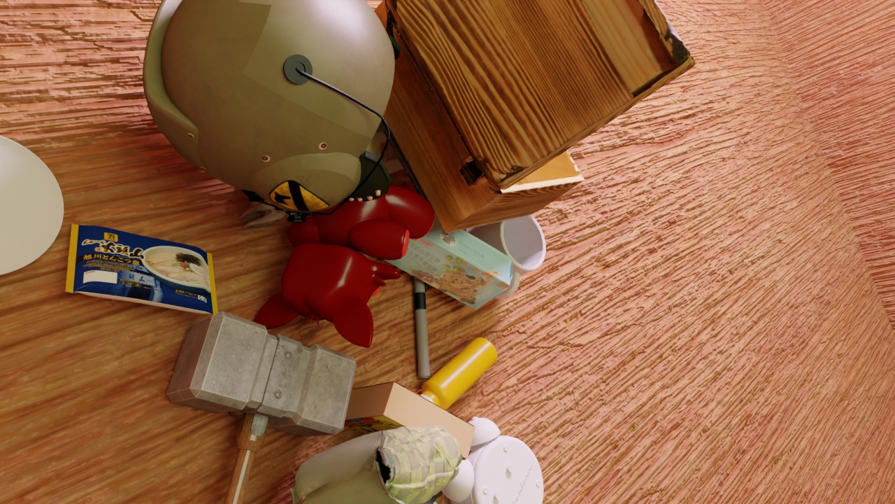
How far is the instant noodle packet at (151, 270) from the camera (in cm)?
62.2
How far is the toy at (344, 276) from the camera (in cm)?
71.5
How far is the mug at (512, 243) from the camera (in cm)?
92.4
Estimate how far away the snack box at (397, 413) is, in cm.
74.9
